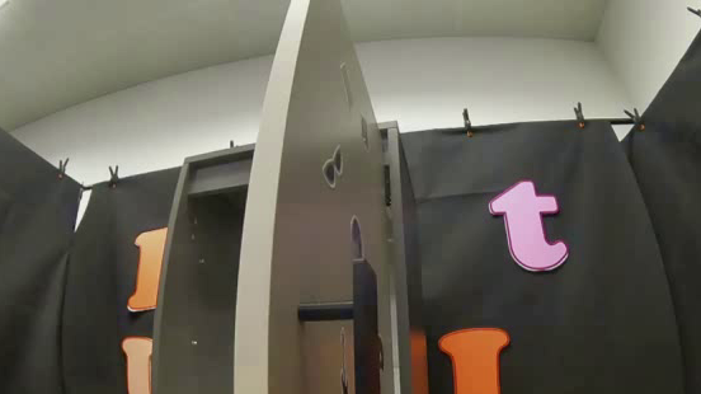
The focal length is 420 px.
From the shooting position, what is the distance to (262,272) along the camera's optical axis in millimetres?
137

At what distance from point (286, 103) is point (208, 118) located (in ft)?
5.609

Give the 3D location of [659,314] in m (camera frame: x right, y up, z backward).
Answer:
(0.644, -0.260, -0.638)

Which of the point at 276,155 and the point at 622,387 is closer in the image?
the point at 276,155

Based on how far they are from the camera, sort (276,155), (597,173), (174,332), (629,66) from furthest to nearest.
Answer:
(629,66), (597,173), (174,332), (276,155)

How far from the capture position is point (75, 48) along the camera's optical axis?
5.557 ft

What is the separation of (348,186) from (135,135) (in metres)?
1.847

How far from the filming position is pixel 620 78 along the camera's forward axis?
1577 millimetres

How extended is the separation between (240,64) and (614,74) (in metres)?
1.832

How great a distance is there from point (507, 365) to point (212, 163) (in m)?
0.694

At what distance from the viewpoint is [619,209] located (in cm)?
79.5

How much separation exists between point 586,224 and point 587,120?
362 millimetres

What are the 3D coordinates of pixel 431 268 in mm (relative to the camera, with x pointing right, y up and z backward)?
(170, -171, -834)

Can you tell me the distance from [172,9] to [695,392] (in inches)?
95.06

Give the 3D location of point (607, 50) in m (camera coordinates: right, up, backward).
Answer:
(1.269, 0.900, -1.660)

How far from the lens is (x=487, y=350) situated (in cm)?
71.0

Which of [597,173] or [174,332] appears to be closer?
[174,332]

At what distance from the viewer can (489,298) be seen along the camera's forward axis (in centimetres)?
77.0

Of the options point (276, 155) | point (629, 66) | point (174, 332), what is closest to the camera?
point (276, 155)

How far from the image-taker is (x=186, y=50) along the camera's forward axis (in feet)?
6.188

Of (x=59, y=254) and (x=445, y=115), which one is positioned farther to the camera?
(x=445, y=115)

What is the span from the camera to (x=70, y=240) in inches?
44.19

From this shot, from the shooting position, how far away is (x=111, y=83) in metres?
1.978
